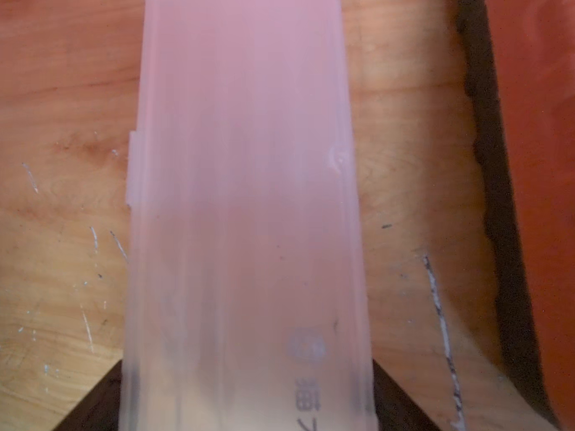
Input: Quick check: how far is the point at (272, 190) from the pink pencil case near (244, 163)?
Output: Roughly 0.5 inches in a straight line.
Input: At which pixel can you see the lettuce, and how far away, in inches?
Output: I don't see any lettuce in this image.
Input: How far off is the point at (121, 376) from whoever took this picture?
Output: About 3.1 inches from the camera.
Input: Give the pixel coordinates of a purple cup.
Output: I don't see a purple cup.
